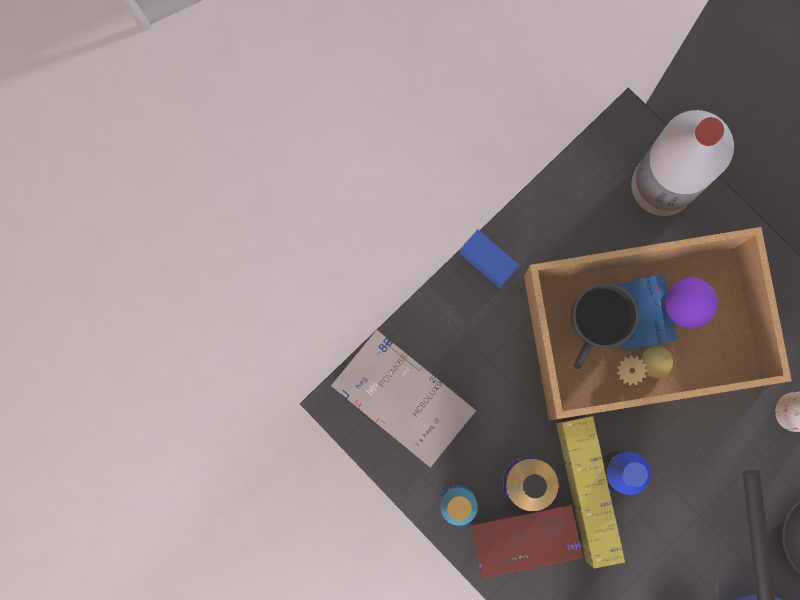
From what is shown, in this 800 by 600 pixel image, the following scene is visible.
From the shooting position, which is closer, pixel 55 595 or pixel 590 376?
pixel 590 376

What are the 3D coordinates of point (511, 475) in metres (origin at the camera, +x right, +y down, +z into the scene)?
(0.142, 0.224, 1.604)

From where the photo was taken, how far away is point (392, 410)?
5.528 feet

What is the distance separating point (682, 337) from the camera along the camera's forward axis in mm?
1718

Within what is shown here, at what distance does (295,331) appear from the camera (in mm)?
2396

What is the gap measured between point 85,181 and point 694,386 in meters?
1.295

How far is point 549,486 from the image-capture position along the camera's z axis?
62.51 inches

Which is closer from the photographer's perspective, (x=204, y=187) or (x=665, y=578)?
(x=665, y=578)

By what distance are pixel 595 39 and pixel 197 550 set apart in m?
1.237

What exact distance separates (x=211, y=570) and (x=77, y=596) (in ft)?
0.840

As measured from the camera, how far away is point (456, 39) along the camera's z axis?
2449mm

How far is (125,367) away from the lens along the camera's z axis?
2399 millimetres

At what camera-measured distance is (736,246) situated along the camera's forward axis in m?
1.711

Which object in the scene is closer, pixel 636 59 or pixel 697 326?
pixel 697 326

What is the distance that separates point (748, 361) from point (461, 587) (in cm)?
84.8

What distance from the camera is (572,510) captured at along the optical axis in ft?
5.344

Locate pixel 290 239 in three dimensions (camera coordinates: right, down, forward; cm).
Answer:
(-21.0, -11.6, 241.6)
